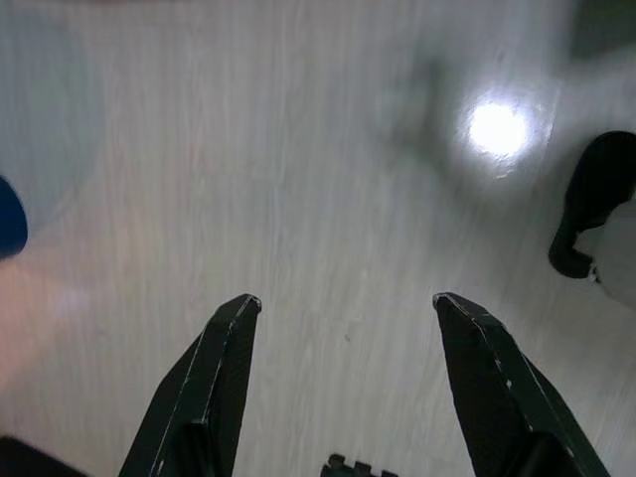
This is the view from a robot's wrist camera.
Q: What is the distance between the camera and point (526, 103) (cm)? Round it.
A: roughly 53 cm
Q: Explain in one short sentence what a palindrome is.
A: A palindrome is a word or phrase that reads the same forwards and backwards.
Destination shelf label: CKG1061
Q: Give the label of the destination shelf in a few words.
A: Shelf label CKG1061
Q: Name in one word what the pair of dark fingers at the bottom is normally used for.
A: Grasping
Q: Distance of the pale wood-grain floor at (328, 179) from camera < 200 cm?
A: yes
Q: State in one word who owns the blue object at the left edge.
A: Unknown
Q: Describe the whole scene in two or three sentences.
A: Two dark gripper fingers reach in from the bottom of the view over a pale, wood-grain surface. A bright light reflects off the surface at the upper right, near a black object at the right edge. Part of a dark blue rounded object shows at the left edge.
